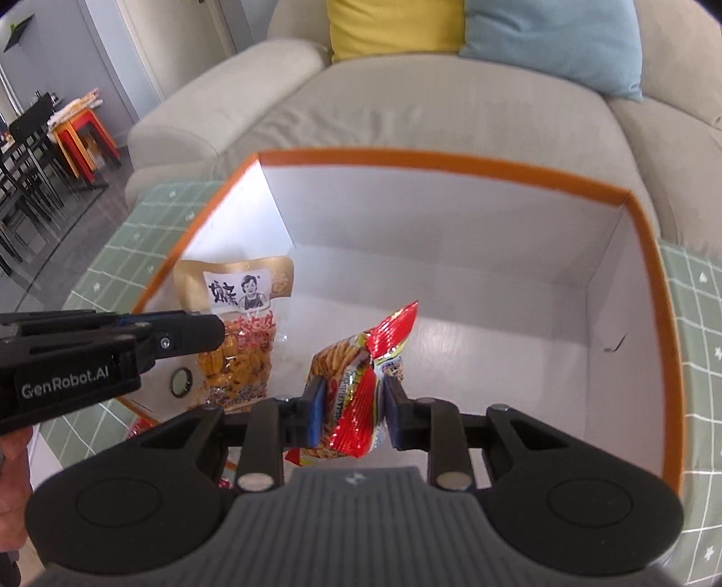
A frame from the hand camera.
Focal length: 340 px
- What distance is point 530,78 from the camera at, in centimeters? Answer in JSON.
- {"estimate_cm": 50.6}
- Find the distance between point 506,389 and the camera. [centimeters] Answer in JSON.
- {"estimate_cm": 22.4}
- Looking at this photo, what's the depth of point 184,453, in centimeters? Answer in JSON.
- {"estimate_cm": 6.1}
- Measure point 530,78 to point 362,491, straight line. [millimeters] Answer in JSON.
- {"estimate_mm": 758}
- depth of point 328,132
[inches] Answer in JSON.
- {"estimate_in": 18.7}
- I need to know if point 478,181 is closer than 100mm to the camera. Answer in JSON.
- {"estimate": false}
